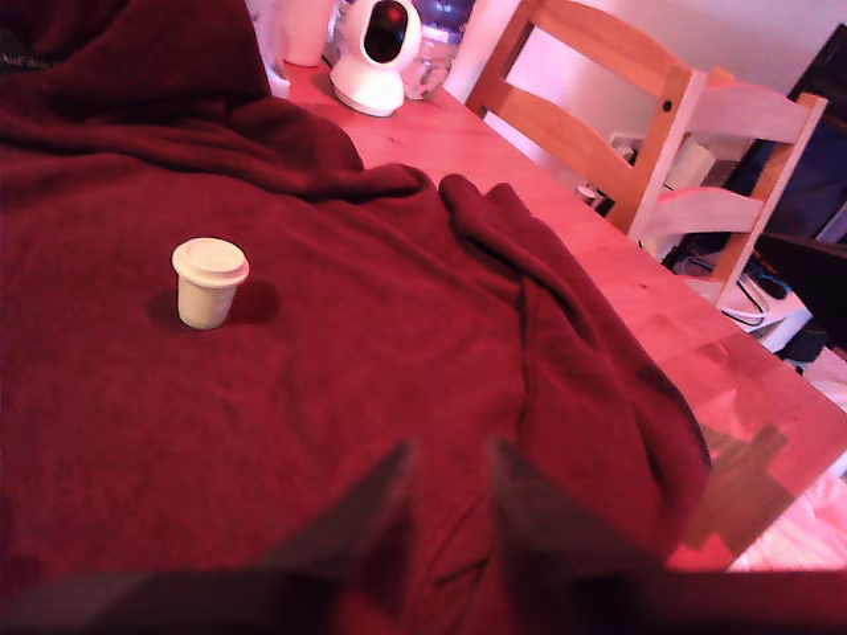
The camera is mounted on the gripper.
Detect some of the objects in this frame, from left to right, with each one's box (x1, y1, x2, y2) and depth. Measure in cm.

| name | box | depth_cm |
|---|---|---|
| dark red blanket | [0, 0, 707, 634] | 38.9 |
| small white cup | [172, 237, 249, 329] | 29.4 |
| small white cup | [267, 0, 336, 67] | 65.3 |
| white security camera | [331, 0, 421, 116] | 61.5 |
| wooden chair | [467, 0, 826, 306] | 64.6 |

